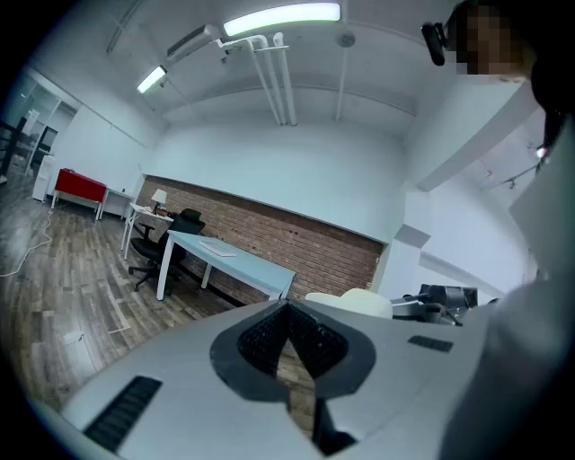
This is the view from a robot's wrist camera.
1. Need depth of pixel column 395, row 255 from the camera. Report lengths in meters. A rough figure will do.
1.3
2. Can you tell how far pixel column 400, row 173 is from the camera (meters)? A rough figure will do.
1.5
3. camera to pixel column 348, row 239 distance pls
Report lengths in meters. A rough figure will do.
1.6
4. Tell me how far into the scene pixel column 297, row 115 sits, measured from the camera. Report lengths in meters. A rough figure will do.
1.9
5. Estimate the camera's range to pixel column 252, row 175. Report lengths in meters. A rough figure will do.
1.8
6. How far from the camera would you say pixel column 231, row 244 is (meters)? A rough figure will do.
1.8
